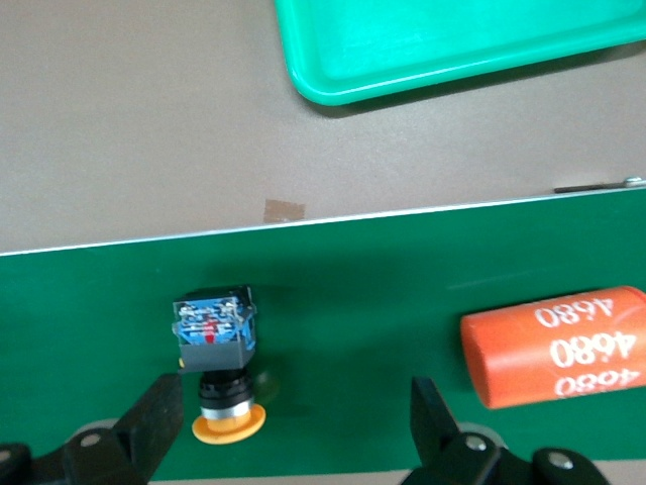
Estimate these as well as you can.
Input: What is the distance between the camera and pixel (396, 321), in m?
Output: 0.215 metres
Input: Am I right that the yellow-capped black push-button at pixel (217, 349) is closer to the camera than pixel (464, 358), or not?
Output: yes
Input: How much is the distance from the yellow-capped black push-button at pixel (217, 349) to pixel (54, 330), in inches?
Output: 4.7 inches
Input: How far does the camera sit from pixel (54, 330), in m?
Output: 0.230 metres
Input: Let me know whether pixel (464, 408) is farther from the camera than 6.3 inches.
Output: yes
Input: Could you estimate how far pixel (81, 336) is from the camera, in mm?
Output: 229 millimetres
